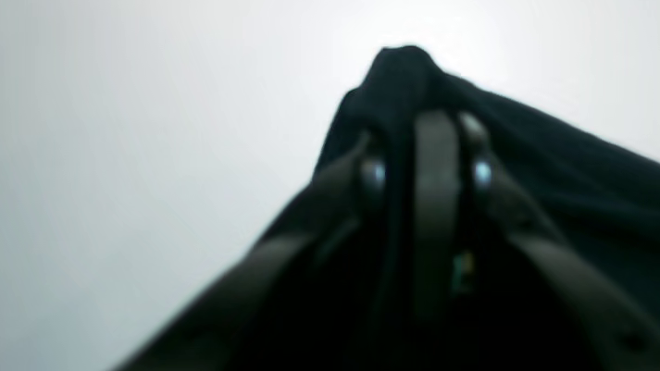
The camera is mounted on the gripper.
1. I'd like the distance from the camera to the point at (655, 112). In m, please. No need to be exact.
0.15 metres
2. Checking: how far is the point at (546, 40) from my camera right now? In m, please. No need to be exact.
0.16 metres
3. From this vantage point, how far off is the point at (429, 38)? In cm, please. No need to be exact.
16 centimetres
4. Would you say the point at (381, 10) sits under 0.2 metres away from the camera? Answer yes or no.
yes
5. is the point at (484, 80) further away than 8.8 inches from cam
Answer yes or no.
no
